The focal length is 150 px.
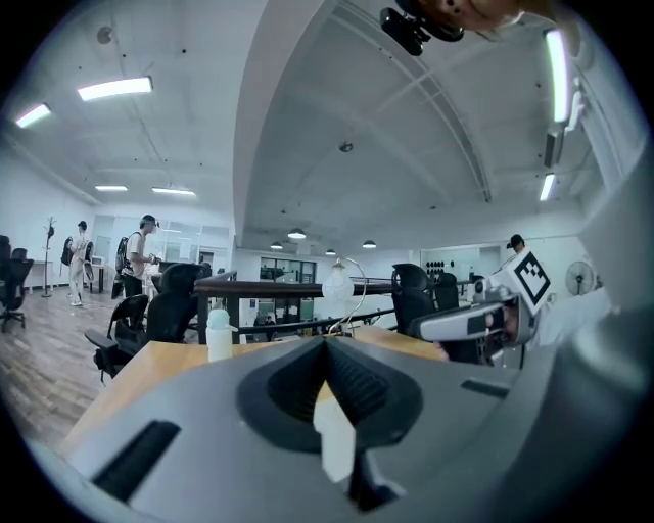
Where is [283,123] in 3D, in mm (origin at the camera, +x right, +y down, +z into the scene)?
(-709, -2274, 1983)

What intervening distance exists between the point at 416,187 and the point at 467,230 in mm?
2828

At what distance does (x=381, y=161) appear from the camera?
285.6 cm

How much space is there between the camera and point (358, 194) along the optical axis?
4.12 metres

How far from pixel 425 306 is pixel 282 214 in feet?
17.38

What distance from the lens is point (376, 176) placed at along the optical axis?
10.940 feet

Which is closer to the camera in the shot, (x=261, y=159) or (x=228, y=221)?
(x=261, y=159)

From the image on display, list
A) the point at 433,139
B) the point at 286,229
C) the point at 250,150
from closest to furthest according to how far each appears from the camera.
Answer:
the point at 250,150, the point at 433,139, the point at 286,229

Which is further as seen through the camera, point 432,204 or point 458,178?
point 432,204

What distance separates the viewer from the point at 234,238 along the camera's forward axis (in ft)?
14.62

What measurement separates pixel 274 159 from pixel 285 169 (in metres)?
0.36

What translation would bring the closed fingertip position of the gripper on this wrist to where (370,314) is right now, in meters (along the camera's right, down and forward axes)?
(0.323, 0.350, 0.999)

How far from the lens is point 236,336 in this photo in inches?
25.92

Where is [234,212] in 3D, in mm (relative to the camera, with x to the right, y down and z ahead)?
(-1783, -932, 2656)

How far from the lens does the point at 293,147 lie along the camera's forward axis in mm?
2538

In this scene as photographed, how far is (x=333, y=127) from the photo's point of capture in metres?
2.10

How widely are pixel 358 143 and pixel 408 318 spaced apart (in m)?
2.99

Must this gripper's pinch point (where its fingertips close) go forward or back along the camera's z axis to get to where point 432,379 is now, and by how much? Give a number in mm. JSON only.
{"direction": "back", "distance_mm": 67}

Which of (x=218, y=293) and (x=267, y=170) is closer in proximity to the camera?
(x=218, y=293)

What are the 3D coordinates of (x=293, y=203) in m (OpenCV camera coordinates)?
(-1.033, -1.800, 4.612)

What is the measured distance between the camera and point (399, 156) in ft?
8.74

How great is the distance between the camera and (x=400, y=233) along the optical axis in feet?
18.38

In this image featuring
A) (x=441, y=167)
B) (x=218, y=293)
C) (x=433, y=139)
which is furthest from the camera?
(x=441, y=167)

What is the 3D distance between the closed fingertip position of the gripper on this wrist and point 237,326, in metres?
0.77

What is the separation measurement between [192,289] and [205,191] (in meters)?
4.86

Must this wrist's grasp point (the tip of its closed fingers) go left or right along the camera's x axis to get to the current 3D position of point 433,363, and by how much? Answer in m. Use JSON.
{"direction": "right", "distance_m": 0.038}

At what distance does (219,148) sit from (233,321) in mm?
3747
